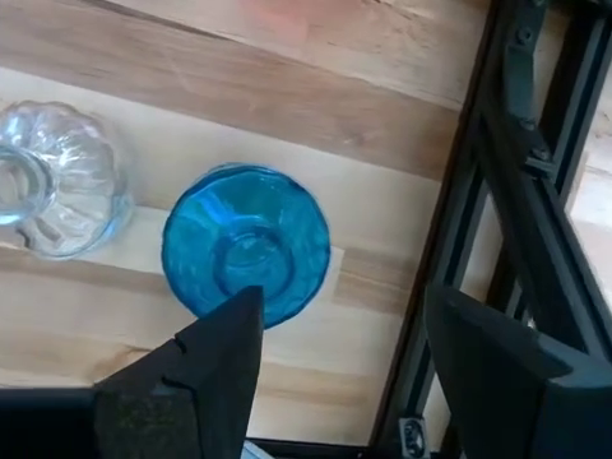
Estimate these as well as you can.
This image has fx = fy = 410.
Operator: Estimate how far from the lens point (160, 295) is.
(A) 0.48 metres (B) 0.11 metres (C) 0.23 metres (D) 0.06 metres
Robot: C
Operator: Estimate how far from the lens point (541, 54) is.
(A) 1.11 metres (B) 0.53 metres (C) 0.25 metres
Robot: C
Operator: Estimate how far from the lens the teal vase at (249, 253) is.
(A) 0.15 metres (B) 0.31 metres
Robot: A
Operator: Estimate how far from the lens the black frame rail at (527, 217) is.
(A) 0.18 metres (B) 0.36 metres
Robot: A
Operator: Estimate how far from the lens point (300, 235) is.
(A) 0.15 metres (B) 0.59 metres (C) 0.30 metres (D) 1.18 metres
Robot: A
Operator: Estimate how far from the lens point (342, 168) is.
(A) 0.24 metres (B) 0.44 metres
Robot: A
